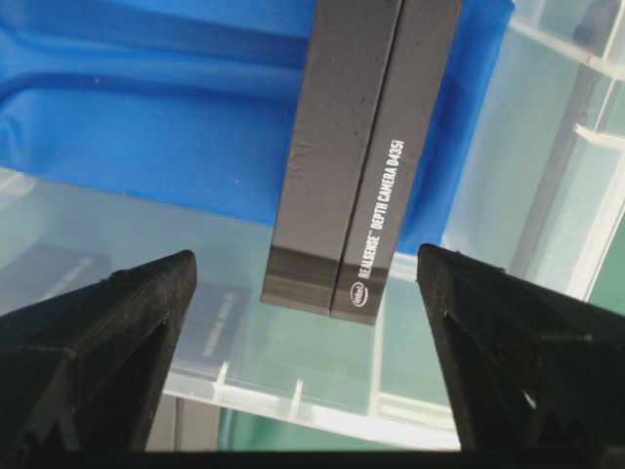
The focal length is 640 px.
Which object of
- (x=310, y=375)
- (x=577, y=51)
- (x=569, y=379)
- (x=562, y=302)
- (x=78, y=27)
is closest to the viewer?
(x=569, y=379)

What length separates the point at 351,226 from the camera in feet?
0.855

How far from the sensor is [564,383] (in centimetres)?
8.6

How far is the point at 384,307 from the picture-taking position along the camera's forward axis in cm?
31.9

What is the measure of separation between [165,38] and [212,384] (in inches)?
7.12

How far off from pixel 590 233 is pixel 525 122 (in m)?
0.078

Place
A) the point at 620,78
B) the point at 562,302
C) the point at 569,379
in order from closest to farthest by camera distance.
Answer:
the point at 569,379
the point at 562,302
the point at 620,78

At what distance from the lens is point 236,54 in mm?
325

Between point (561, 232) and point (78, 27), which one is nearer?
point (561, 232)

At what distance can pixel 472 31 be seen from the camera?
30.4 centimetres

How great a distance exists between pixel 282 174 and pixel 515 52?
13.1 centimetres

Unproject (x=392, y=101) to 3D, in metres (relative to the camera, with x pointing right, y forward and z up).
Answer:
(0.032, 0.241, 0.054)

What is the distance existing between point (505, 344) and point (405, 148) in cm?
15.1

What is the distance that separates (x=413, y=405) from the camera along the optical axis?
0.808ft

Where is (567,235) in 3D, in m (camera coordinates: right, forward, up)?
(0.085, 0.208, 0.002)

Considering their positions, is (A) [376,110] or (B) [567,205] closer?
(B) [567,205]

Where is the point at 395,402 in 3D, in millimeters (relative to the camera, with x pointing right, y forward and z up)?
(34, 248, -62)

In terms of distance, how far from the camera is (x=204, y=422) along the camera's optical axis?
1.128ft

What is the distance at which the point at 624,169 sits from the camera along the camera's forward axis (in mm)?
199

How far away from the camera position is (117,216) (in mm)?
365

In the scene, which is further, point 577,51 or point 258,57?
point 258,57

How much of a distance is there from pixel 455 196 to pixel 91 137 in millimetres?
199

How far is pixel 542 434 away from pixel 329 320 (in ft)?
0.665
